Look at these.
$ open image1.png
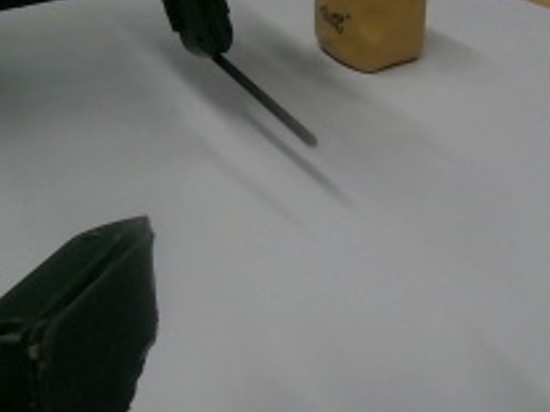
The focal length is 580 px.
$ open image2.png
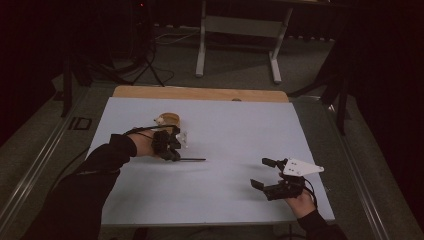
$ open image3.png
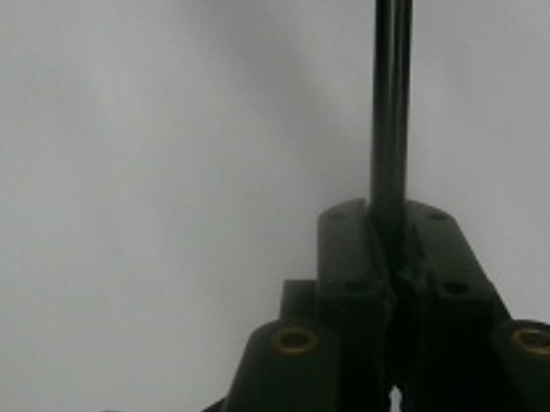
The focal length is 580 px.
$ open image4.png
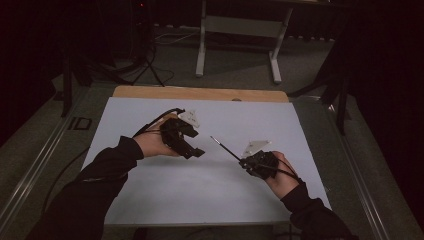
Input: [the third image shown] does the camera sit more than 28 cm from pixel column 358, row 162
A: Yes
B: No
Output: B
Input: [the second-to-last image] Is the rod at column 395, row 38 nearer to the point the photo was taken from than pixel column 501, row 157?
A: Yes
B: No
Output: A
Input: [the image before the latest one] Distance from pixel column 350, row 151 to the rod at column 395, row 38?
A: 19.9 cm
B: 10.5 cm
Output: B
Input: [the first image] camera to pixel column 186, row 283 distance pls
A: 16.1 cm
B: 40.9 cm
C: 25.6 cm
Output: C
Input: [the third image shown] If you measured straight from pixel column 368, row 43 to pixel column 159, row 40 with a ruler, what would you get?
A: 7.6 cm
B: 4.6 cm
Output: A
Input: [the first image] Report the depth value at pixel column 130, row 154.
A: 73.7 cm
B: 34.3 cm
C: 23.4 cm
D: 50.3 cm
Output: B
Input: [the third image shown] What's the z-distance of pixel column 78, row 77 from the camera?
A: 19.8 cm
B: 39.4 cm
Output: A
